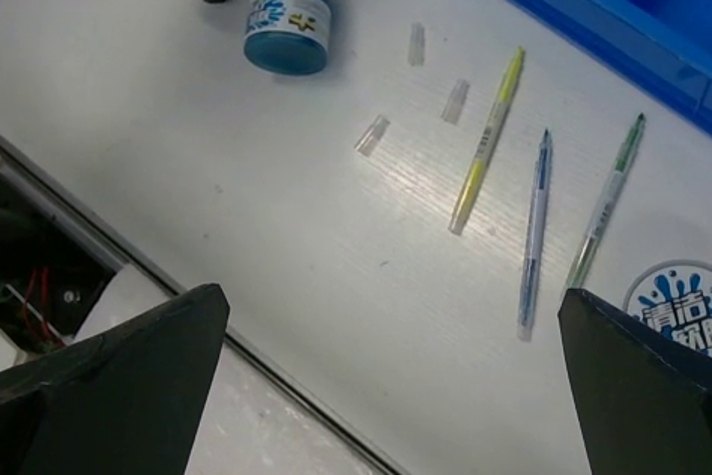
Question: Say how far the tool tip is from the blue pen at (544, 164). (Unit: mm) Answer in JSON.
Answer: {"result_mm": 282}

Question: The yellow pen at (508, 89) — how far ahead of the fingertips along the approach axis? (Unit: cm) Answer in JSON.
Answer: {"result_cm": 26.8}

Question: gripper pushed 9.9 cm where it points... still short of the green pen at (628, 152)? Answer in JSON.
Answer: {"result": true}

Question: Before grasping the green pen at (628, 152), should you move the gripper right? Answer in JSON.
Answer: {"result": true}

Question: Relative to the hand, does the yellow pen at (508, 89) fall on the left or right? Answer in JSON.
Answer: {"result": "right"}

